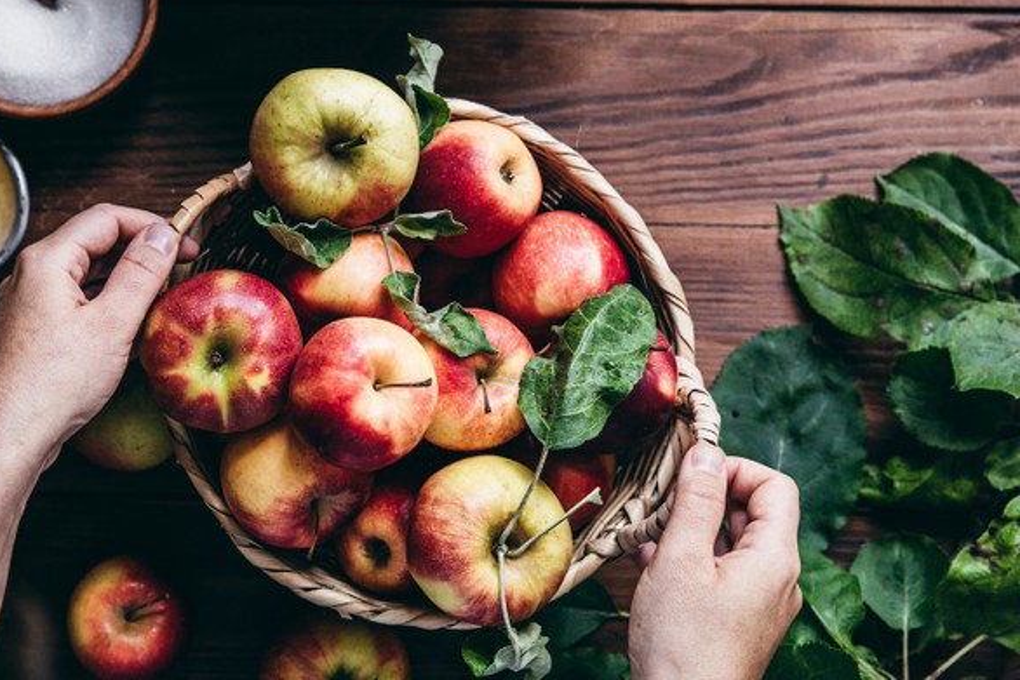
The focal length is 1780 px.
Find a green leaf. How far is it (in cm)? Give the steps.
Pixel: (796, 421)
Opposite edges: (756, 336), (845, 522)
Size in the image = √((845 − 756)² + (522 − 336)²) = 206 px
Physical size ≈ 10.2 cm
Depth = focal length × physical size / size in the image = 1780 × 10.2 / 206 = 88.1 cm
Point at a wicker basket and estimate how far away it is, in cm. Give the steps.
Pixel: (634, 475)
Opposite edges: (169, 423), (707, 392)
Size in the image = √((707 − 169)² + (423 − 392)²) = 539 px
Physical size ≈ 23.9 cm
Depth = focal length × physical size / size in the image = 1780 × 23.9 / 539 = 78.9 cm
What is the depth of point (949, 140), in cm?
91.2
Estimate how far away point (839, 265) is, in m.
0.90
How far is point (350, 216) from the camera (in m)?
0.77
